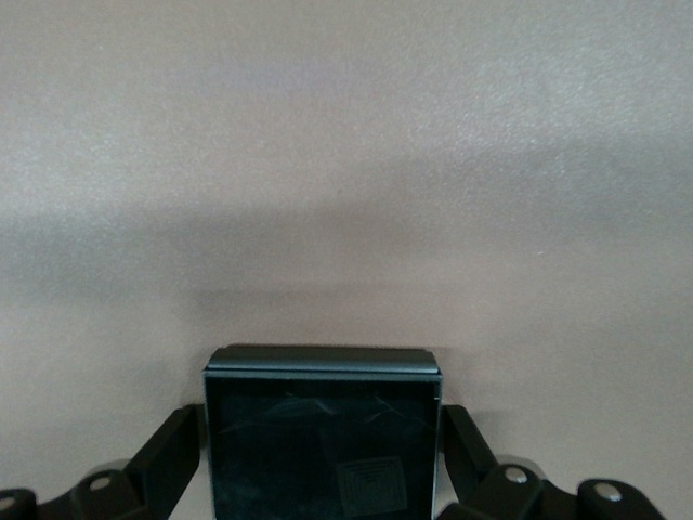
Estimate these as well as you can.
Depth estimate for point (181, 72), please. Looking through the camera, point (181, 72) is about 12.3 cm away.
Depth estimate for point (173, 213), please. Looking through the camera, point (173, 213) is about 13.0 cm away.
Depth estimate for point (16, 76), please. Looking through the camera, point (16, 76) is about 12.4 cm away.
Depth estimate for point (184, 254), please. Looking through the camera, point (184, 254) is about 13.2 cm away.
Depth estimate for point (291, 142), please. Looking through the camera, point (291, 142) is about 12.6 cm away.
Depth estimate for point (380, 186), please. Looking through the camera, point (380, 186) is about 12.7 cm away.
